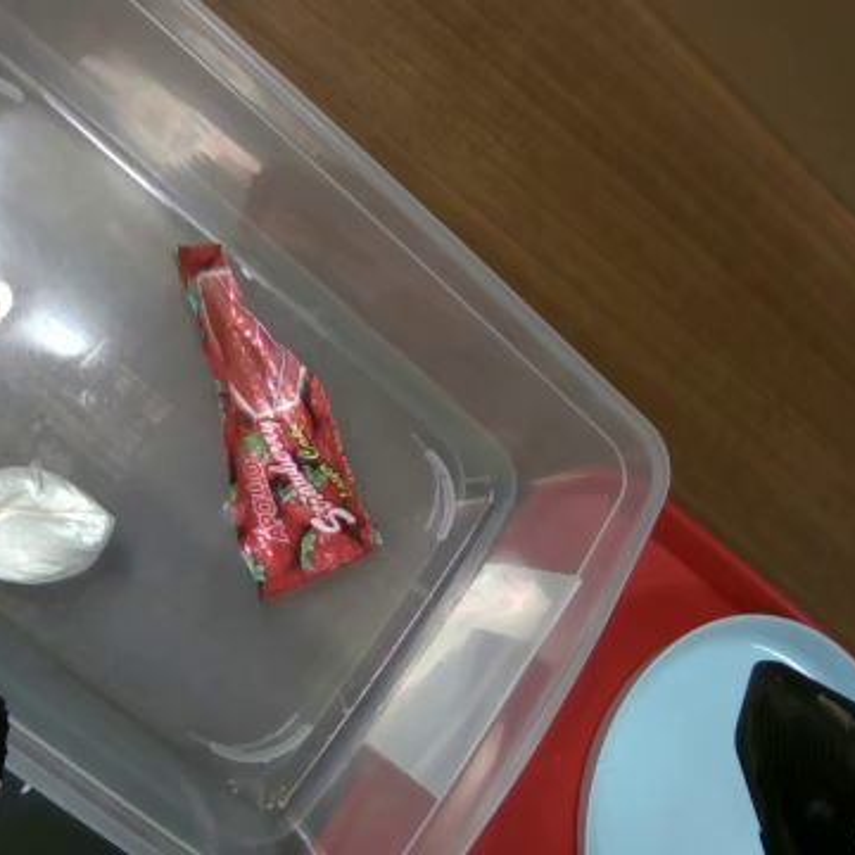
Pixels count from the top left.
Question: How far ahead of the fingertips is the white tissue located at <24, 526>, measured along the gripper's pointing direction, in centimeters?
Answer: 13.7 cm.

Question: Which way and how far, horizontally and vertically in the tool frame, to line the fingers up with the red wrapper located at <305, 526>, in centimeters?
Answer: Left: 2.6 cm, then down: 9.1 cm.

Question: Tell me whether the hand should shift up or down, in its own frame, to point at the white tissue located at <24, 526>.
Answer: Down.

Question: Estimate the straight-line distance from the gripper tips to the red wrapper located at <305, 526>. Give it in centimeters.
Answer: 20.3 cm.

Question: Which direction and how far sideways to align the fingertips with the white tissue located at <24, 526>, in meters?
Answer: Left: 0.111 m.

